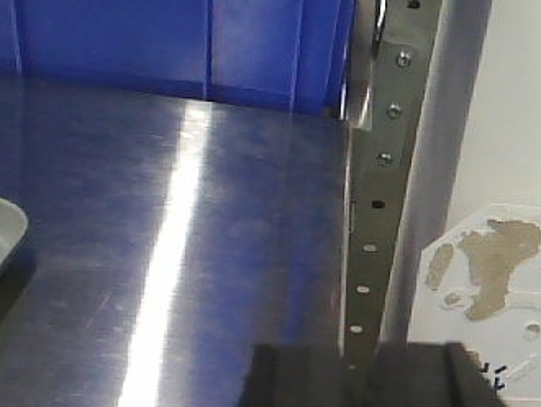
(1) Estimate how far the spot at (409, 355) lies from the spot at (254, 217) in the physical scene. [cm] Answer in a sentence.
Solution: Between the spot at (254, 217) and the spot at (409, 355), the distance is 34.3 centimeters.
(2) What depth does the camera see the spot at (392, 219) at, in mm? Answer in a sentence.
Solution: The distance from the camera to the spot at (392, 219) is 785 millimeters.
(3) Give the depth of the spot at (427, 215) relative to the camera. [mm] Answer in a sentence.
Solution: From the viewpoint of this photo, the spot at (427, 215) is 929 millimeters away.
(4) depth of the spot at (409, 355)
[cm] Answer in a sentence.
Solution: The camera is separated from the spot at (409, 355) by 10.9 centimeters.
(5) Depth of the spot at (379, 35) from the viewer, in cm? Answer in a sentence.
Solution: In this image, the depth of the spot at (379, 35) is roughly 70.4 centimeters.
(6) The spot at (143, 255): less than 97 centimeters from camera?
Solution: Yes
